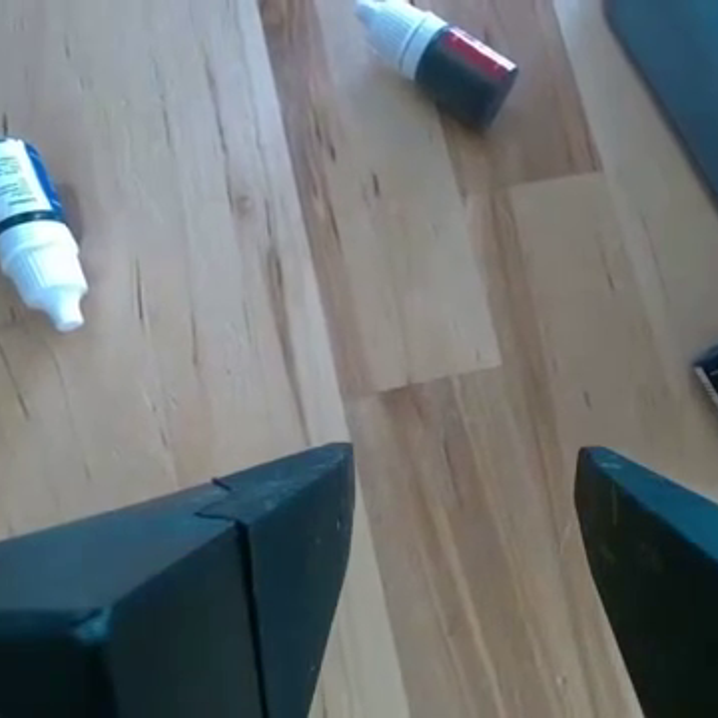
Is the claim 'the white cap at (34, 248) is not on the left side of the photo' correct?
A. yes
B. no
B.
Which half of the frame is the better place to drop a tool that must not touch the white cap at (34, 248), right or left?
A. left
B. right
B.
